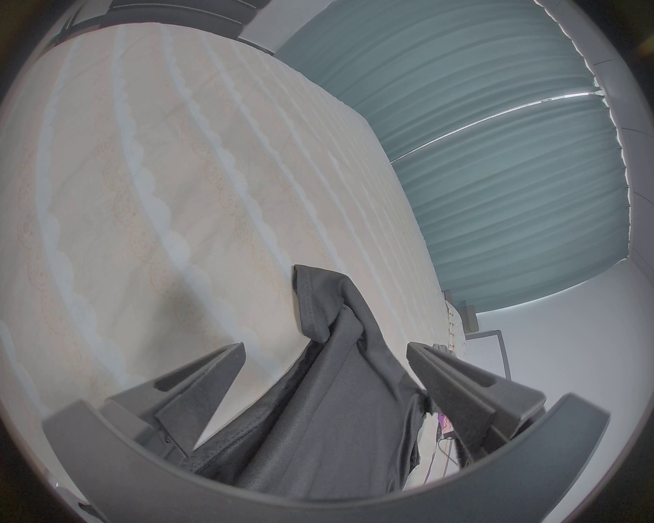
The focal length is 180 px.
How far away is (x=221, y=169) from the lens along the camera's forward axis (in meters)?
0.14

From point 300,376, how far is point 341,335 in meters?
0.06

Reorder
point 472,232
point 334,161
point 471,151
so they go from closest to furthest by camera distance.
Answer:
1. point 334,161
2. point 471,151
3. point 472,232

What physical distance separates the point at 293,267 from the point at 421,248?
2.899 ft

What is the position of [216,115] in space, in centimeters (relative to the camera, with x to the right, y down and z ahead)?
(-12.2, -16.2, 14.0)

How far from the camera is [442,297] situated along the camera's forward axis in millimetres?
1174

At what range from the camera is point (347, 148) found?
420mm

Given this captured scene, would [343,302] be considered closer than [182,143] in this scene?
No

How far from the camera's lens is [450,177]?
3.608 ft

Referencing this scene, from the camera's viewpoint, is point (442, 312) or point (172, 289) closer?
point (172, 289)

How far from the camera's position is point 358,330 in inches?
7.81

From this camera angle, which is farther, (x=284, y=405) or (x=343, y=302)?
(x=343, y=302)

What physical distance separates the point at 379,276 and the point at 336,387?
22.1 centimetres

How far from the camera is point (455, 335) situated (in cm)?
101.3

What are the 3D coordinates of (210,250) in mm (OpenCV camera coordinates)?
(-87, -9, 118)

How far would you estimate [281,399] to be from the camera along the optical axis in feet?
0.39

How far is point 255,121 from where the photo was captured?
184 mm

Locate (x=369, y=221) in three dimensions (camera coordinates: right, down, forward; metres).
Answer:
(0.091, -0.085, 0.366)

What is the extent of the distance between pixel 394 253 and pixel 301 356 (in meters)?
0.38

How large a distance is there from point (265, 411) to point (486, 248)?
5.866 feet

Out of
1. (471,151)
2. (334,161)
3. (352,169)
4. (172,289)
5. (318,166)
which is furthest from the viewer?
(471,151)

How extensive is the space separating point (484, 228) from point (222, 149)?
1712 mm

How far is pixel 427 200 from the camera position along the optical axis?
1.26 meters
